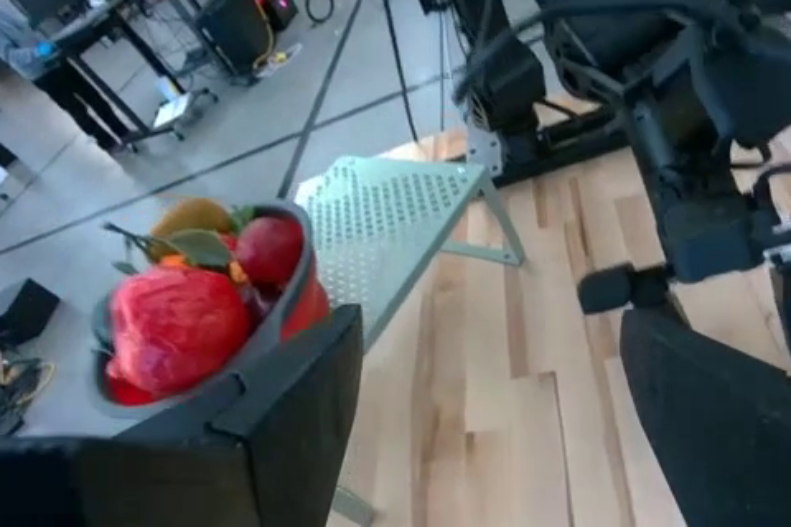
On which side, left or right, of the fingers is the bowl at (295, 290)?
A: right
B: left
B: left
What distance separates the bowl at (295, 290) from the camera?
A: 714 mm
B: 1424 mm
C: 358 mm
C: 358 mm
